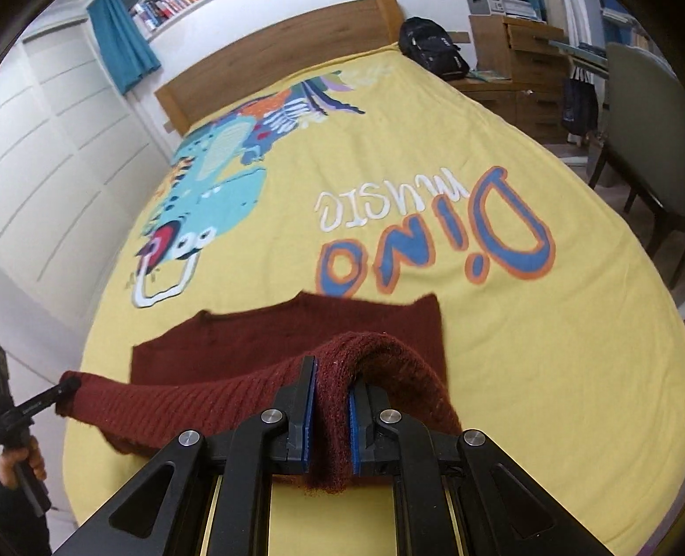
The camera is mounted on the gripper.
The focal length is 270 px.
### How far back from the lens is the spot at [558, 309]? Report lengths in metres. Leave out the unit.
0.252

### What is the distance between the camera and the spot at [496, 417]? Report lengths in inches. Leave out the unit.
8.5

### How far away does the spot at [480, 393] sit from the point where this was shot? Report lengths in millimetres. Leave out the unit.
236

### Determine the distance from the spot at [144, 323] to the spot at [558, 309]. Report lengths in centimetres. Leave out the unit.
73.3

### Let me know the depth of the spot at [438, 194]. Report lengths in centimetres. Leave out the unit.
43.5

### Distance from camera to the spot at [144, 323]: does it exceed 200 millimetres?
yes

